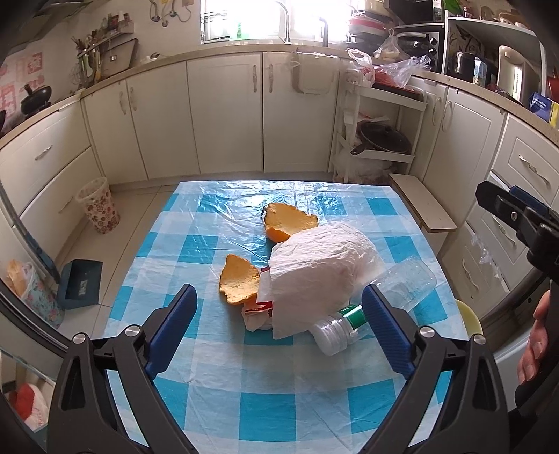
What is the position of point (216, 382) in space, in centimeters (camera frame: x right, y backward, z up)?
(-6.3, -17.2, -16.1)

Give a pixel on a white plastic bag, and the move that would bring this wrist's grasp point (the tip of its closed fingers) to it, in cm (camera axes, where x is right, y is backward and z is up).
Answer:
[320,265], offset (4.1, -7.5, -0.4)

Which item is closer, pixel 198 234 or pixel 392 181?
pixel 198 234

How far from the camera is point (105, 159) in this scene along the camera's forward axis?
3.289ft

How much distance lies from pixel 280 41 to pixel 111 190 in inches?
59.59

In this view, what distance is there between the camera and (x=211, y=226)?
0.348m

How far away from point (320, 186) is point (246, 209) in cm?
16.5

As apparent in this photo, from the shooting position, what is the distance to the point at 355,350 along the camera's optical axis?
202 mm

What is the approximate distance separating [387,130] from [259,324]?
104.0cm

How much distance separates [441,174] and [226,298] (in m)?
0.924

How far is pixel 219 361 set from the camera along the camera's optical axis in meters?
0.191

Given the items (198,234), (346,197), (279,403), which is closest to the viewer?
(279,403)

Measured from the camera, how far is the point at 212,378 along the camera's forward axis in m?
0.175

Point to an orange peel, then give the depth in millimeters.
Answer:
[239,279], 266 millimeters

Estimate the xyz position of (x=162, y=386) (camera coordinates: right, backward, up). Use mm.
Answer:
(-123, -158, -171)

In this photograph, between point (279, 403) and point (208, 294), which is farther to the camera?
point (208, 294)

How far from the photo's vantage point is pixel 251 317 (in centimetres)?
22.2

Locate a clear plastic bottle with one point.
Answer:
[352,317]

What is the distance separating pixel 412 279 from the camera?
20.7 cm

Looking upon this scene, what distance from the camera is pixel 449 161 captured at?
0.631 m
